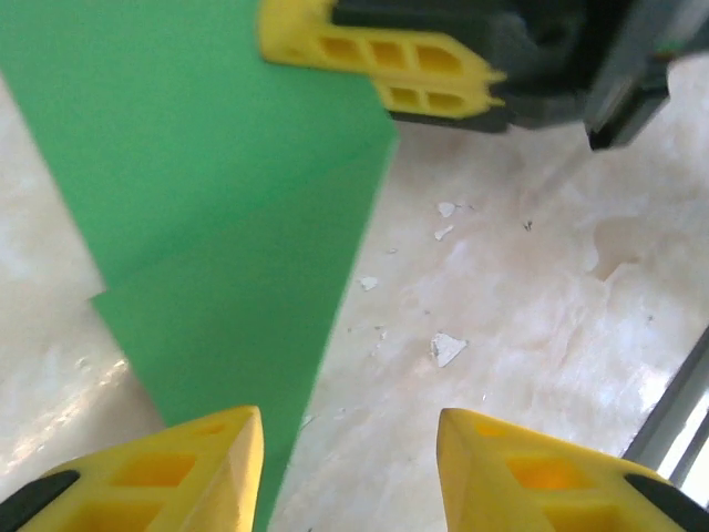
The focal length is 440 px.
Q1. I want to know how far the spot at <347, 316> is from the camera. Use cm. Just the number.
A1. 16.3

Q2. What's the distance to the paper located at <222, 211> from the camera position, in cm? Just the number.
A2. 13.3

Q3. So is the spot at <337, 24> further from the camera than 6 centimeters, would you say?
A3. yes

Q4. Order the spot at <29, 308> and the spot at <308, 494> by distance to the camera: which is closest?
A4. spot at <29, 308>

Q5. From the camera, how far is the spot at <233, 279>, in cm? Just the number.
A5. 12.7

